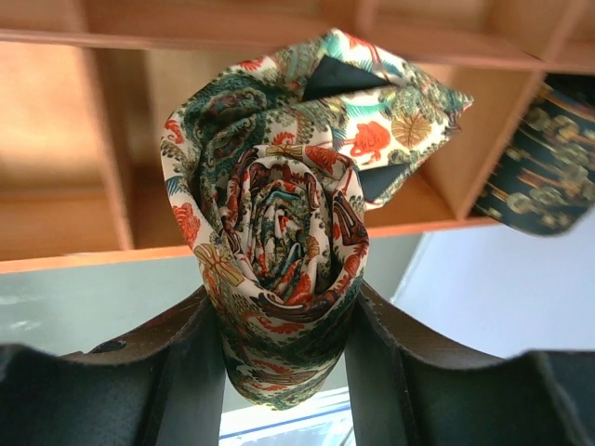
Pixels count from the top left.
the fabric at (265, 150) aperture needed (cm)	6.5
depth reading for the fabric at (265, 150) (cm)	10.7
